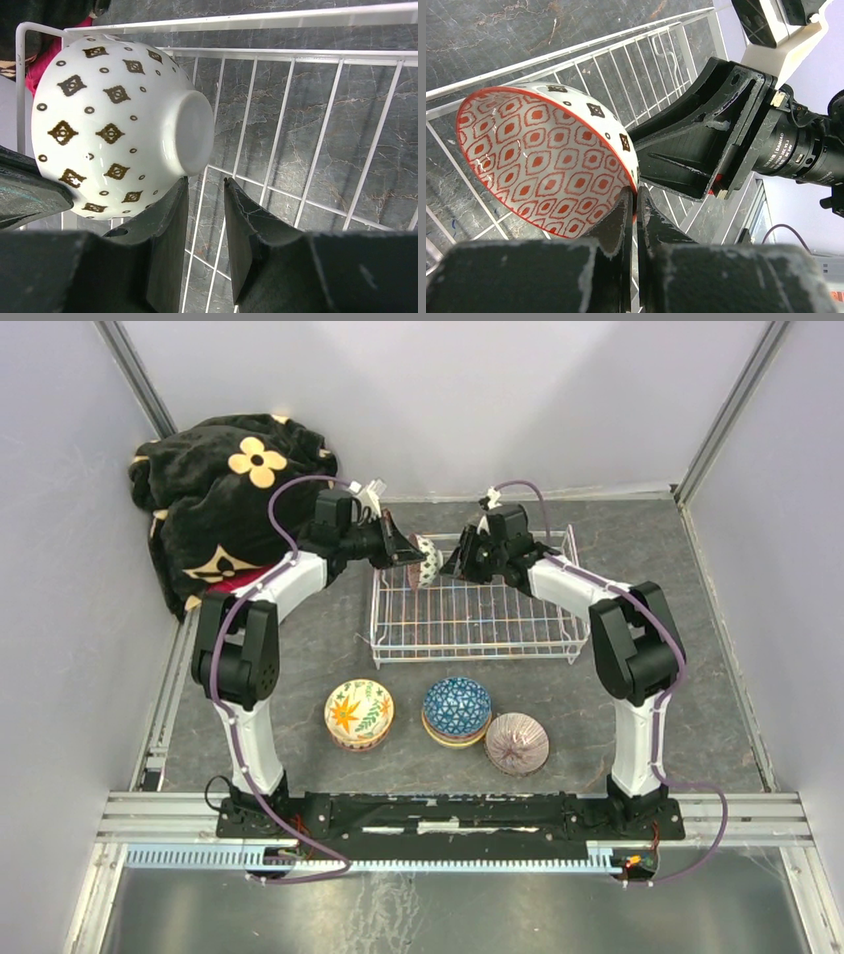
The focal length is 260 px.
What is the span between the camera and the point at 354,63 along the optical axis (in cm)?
17.0

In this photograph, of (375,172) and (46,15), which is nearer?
(375,172)

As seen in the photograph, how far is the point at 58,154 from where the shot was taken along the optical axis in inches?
4.54

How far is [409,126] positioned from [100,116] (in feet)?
0.58

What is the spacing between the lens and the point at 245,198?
4.27 inches

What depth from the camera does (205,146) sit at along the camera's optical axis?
0.16 metres

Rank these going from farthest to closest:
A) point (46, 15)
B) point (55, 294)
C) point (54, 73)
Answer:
point (46, 15) > point (54, 73) > point (55, 294)

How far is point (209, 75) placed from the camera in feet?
0.81

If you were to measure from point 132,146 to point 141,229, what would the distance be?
0.05 metres

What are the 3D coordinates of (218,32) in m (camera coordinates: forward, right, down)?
(0.232, 0.009, -0.115)

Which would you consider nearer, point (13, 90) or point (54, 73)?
point (54, 73)

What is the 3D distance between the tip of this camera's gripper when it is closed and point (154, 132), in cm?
4.5

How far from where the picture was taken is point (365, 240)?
3.4 cm

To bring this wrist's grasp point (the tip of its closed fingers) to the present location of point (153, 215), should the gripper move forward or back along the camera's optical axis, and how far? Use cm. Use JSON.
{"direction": "back", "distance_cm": 6.0}

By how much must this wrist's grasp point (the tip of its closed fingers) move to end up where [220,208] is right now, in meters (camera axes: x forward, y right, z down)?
(0.108, 0.013, 0.035)

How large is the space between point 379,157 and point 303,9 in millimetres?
118

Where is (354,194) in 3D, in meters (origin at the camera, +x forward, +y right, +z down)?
(0.180, 0.103, 0.026)

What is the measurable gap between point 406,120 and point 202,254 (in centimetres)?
22.1

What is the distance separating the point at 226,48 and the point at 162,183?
0.497ft

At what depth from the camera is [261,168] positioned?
223mm

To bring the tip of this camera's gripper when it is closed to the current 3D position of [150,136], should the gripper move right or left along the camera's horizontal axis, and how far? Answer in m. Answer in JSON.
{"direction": "left", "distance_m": 0.026}

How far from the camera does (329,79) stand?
18.1 centimetres

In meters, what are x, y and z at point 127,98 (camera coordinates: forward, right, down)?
(0.117, -0.038, -0.027)

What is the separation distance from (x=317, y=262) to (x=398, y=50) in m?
0.18

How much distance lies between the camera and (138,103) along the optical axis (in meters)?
0.12

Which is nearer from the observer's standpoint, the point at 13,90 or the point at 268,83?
the point at 268,83

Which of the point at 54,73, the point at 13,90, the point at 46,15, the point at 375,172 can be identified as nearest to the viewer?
the point at 54,73
